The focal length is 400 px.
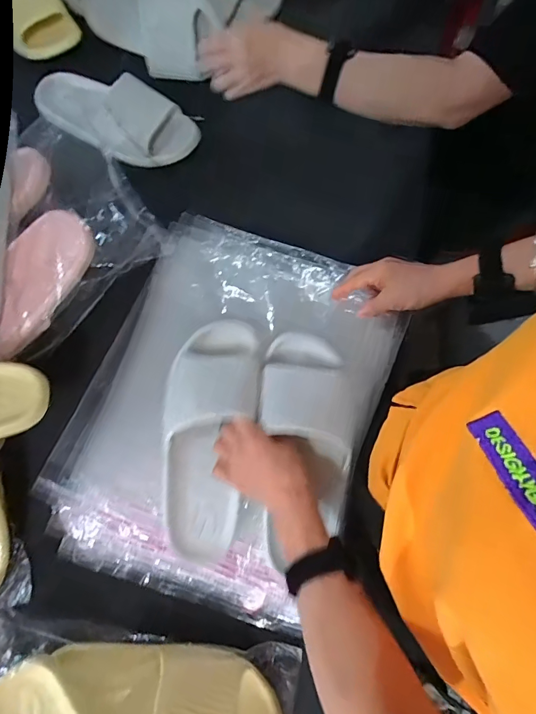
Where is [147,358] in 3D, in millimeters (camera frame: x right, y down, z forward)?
(-151, 2, 493)

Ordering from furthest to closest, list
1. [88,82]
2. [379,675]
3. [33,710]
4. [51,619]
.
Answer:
1. [88,82]
2. [51,619]
3. [33,710]
4. [379,675]

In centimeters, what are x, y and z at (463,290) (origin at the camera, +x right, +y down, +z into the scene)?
(20.6, -7.0, 41.6)

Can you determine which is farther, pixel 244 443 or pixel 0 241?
pixel 0 241

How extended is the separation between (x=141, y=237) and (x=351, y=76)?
0.350m

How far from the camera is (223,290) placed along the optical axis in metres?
0.523

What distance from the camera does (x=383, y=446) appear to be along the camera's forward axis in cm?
38.3

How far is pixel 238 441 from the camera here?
40.7 centimetres

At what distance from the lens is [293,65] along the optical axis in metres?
0.532

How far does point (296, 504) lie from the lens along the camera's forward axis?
1.193 feet

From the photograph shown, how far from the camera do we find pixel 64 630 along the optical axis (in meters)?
0.436

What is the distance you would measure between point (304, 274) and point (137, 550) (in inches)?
15.35

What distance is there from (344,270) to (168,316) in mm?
240

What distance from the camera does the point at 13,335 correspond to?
1.525 feet

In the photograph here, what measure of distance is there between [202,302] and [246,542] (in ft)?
0.982

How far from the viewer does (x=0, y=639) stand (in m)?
0.424

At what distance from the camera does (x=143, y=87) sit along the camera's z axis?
0.592 m

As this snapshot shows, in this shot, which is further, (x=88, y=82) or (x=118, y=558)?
(x=88, y=82)

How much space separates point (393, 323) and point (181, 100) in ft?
1.560

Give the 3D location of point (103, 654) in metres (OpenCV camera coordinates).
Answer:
(-0.172, 0.313, 0.416)

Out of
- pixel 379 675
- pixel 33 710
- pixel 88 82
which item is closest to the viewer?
pixel 379 675

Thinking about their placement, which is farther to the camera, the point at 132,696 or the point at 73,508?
the point at 73,508

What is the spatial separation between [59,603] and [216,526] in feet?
0.655
